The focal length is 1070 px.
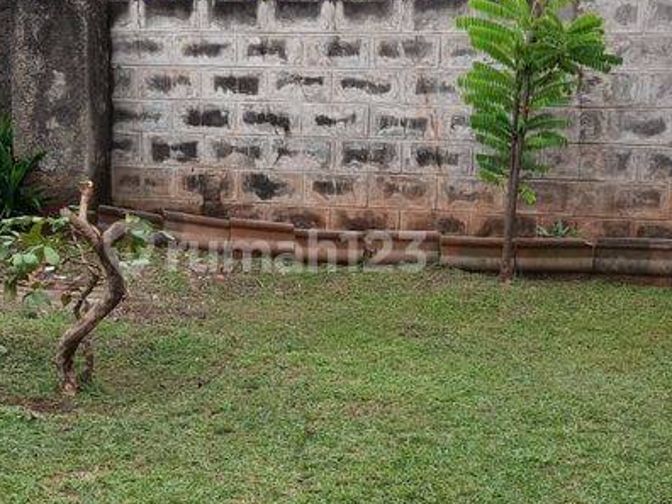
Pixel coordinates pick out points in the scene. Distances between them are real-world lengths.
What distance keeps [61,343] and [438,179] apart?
3.17m

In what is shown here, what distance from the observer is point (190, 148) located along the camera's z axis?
6816 millimetres

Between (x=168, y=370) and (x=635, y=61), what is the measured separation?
3.37m

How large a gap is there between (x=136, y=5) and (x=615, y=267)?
331cm

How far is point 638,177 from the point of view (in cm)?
628

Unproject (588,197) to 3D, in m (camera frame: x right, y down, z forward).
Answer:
(1.46, -0.32, 6.34)

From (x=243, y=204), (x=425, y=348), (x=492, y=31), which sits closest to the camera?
(x=425, y=348)

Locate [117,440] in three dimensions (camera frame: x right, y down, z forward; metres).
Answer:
(-0.71, 0.62, 3.48)

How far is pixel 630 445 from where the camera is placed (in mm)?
3640

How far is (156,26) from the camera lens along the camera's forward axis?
22.1 ft

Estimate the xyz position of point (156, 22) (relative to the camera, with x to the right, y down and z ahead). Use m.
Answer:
(-1.13, -1.45, 6.73)

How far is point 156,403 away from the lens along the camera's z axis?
3882 mm

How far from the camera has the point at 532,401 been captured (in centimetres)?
406

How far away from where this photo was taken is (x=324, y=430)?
12.0 feet

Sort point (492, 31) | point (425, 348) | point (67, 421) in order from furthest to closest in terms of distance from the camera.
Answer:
1. point (492, 31)
2. point (425, 348)
3. point (67, 421)

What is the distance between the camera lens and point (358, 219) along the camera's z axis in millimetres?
6692

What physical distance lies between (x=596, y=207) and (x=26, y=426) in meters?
3.88

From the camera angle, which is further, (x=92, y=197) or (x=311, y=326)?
(x=92, y=197)

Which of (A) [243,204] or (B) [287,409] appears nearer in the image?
(B) [287,409]

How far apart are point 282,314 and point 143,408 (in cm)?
153

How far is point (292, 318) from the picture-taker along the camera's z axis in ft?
17.0

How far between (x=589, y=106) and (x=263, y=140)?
1959 mm
